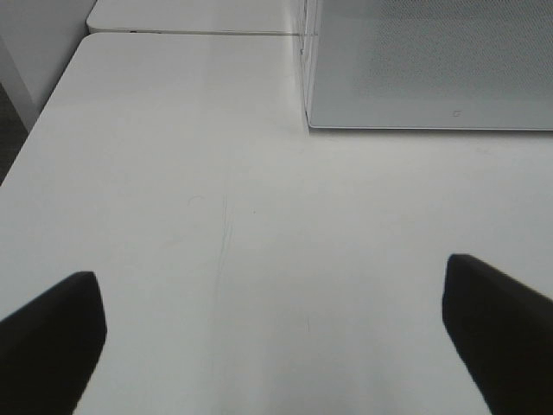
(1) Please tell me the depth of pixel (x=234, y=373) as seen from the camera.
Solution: About 13.9 inches.
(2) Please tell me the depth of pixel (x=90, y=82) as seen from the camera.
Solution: About 24.2 inches.
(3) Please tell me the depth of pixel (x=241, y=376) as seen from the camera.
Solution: About 13.8 inches.
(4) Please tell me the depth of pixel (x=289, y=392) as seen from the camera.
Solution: About 13.5 inches.
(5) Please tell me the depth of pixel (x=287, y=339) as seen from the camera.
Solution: About 14.6 inches.
